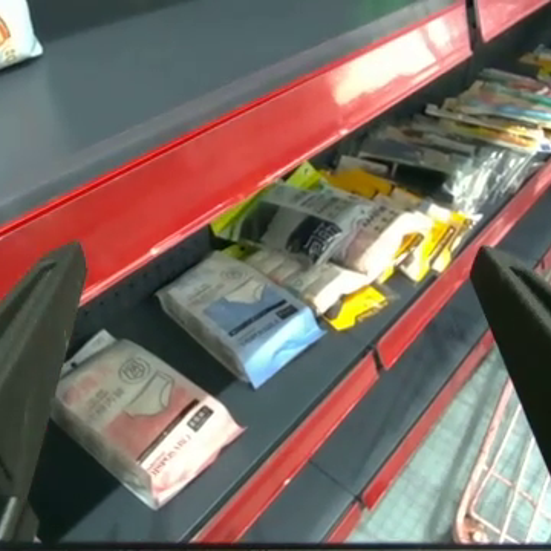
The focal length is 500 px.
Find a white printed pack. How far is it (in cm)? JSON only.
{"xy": [150, 426], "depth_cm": 53.9}
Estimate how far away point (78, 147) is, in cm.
20.5
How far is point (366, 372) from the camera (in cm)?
65.0
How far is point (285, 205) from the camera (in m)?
0.739
